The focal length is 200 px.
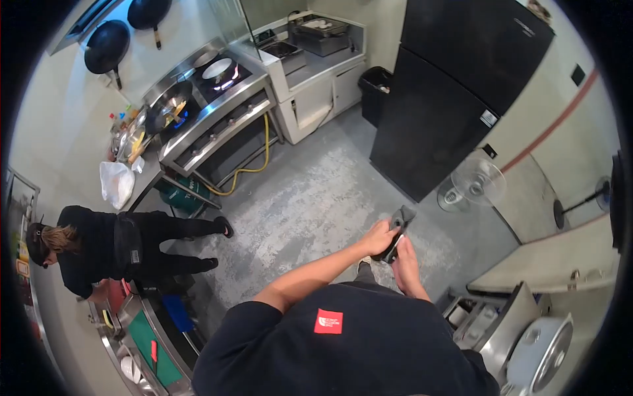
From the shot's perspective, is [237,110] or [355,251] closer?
[355,251]

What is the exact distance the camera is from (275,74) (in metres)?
0.967

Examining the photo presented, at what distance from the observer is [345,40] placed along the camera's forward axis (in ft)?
4.054

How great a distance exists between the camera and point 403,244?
0.404 meters

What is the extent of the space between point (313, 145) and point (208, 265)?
1.347m

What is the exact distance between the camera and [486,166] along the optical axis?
100.0 centimetres

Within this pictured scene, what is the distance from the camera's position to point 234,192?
5.441 ft

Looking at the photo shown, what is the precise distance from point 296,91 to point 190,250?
4.915 feet

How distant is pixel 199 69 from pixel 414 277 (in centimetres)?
160.1

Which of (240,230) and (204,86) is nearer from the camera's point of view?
(204,86)

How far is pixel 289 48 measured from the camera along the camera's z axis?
1179 mm

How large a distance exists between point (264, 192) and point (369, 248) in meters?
1.329

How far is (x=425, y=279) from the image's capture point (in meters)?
1.260

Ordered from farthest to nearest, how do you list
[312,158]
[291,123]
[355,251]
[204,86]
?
[312,158], [291,123], [204,86], [355,251]

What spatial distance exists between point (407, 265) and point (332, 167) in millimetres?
1299

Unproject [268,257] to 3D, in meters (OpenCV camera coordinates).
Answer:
(-0.355, 0.409, 1.445)

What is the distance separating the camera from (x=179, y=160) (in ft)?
3.197

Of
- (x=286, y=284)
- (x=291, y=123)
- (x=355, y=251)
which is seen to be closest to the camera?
(x=286, y=284)

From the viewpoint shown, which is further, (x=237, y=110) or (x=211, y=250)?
(x=211, y=250)

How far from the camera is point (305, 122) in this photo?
155.9 cm

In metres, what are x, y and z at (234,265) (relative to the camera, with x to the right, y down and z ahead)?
(-0.644, 0.496, 1.440)

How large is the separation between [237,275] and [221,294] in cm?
21.3

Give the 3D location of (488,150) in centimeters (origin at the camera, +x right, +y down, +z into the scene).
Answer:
(125.5, -37.6, 103.9)
